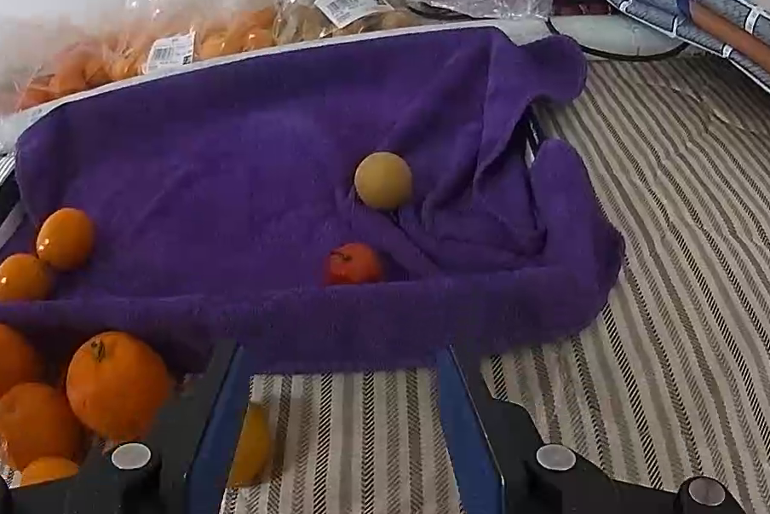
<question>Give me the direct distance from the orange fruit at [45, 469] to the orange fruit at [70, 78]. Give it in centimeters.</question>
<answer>40.3 centimetres</answer>
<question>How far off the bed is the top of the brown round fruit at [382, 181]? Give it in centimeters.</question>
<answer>3.0 centimetres</answer>
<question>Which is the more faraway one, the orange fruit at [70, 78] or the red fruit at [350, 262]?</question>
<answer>the orange fruit</answer>
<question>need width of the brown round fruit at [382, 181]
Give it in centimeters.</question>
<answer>2.6 centimetres</answer>
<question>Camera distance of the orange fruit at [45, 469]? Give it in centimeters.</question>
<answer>15.1 centimetres</answer>
